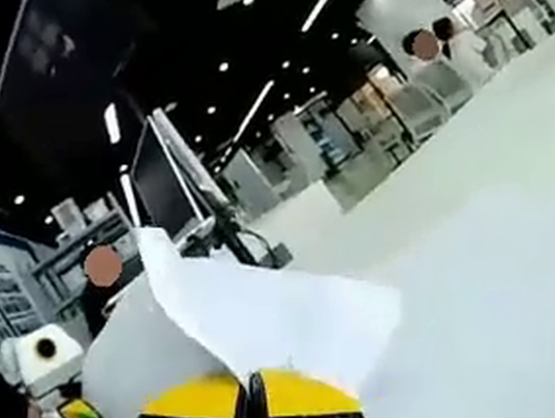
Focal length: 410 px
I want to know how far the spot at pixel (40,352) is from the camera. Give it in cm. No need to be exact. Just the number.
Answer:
36
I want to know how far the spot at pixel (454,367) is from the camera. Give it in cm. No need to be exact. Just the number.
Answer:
18
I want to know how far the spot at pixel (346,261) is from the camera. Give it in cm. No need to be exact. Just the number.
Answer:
48
